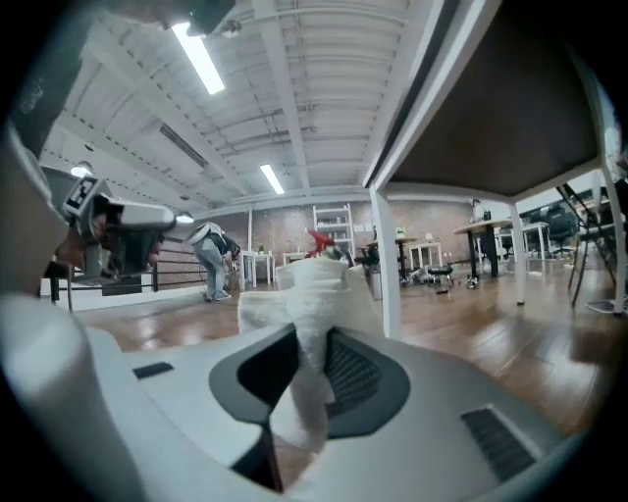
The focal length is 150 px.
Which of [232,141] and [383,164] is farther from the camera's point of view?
[232,141]

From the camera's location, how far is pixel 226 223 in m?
4.679

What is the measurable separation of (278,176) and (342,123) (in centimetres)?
233.5

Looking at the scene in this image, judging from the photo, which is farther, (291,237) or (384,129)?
(291,237)

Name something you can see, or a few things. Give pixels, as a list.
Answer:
- cloth [312, 293]
- person [214, 258]

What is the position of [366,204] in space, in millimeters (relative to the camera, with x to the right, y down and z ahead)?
(1680, -1447, 4501)

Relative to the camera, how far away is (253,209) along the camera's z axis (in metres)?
4.668

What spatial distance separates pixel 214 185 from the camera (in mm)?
3805

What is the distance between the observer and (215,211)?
465.7 centimetres

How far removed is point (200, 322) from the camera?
100.0 centimetres

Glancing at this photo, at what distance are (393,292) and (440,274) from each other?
5.497 feet

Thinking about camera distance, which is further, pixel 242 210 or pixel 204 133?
pixel 242 210

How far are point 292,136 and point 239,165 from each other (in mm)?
1791

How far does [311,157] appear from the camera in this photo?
3.286 meters

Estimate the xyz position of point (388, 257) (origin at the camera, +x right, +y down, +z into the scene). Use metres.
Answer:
(0.260, 0.028, 0.488)

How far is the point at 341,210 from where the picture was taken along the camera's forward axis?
3899 millimetres

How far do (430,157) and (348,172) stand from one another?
4130mm

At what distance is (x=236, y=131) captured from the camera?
222.9 centimetres
